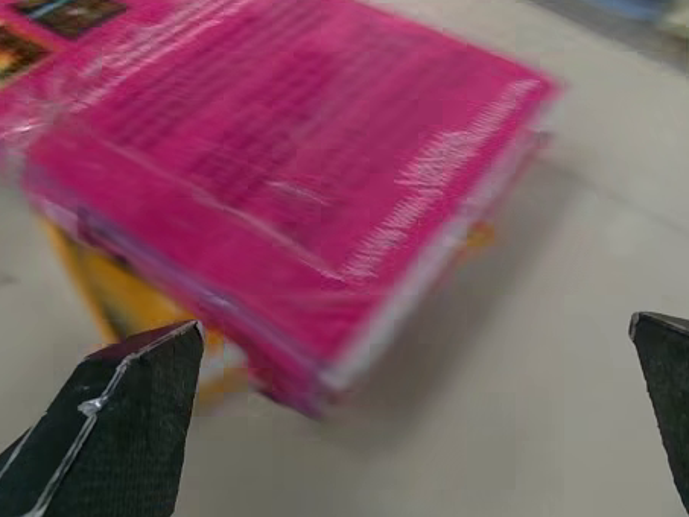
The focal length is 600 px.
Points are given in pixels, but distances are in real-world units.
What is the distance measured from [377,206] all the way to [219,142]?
0.06m

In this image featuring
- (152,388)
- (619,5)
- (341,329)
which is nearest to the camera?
(152,388)

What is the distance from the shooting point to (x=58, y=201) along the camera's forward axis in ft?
0.65

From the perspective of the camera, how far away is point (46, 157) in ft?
0.68

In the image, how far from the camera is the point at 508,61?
0.801 ft

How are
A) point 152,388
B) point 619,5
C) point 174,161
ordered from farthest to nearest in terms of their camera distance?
point 619,5 > point 174,161 > point 152,388

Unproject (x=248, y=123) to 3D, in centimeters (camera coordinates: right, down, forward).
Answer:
(-3.4, -4.8, 21.7)

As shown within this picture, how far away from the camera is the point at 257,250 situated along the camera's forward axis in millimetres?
182

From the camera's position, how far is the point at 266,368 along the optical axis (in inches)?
6.85

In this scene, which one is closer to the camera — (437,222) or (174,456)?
(174,456)

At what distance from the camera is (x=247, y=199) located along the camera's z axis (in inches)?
7.66

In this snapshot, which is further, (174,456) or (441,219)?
(441,219)

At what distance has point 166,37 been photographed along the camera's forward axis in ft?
0.81

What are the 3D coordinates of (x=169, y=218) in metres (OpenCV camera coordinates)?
(-0.055, -0.012, 0.189)

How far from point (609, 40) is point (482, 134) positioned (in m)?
0.19

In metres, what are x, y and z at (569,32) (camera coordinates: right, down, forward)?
(0.134, -0.135, 0.354)

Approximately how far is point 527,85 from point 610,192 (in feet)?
0.23

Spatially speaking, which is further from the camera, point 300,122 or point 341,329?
point 300,122

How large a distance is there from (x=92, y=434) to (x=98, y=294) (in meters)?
0.15

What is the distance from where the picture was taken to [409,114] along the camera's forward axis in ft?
0.73

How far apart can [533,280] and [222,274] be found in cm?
12.7

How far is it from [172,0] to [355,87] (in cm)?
9.8

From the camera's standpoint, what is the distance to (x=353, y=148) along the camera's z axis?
0.693ft
